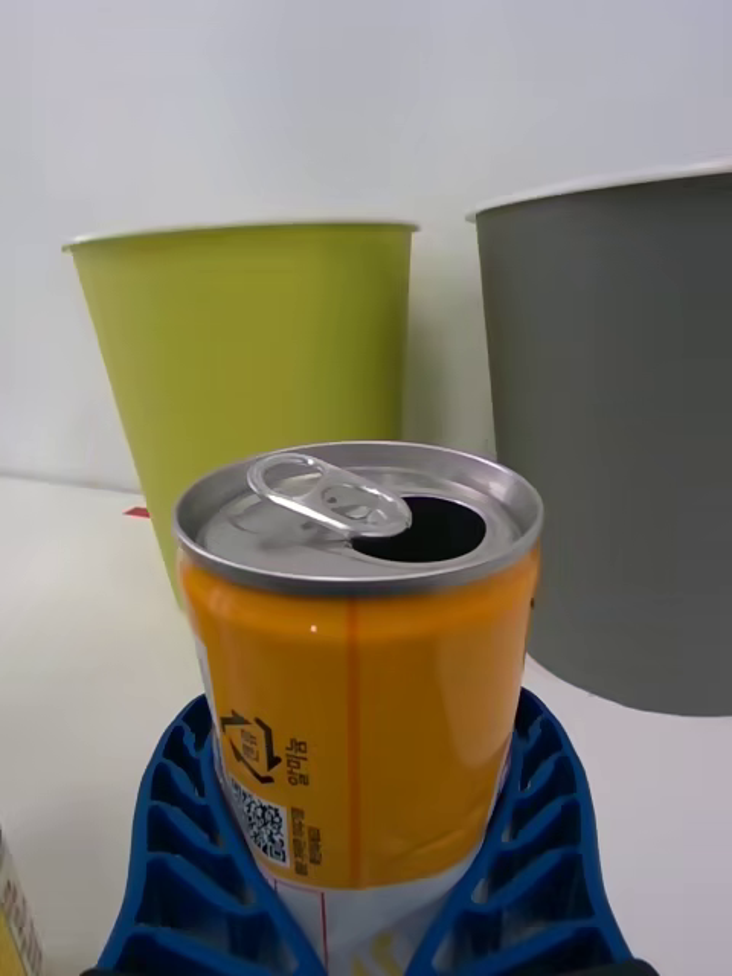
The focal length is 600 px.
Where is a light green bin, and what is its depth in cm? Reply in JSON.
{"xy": [244, 353], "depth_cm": 29.4}
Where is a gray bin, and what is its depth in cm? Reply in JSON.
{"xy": [610, 427], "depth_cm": 24.4}
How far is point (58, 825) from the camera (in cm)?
24.2
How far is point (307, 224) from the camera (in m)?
0.27
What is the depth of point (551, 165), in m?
0.38
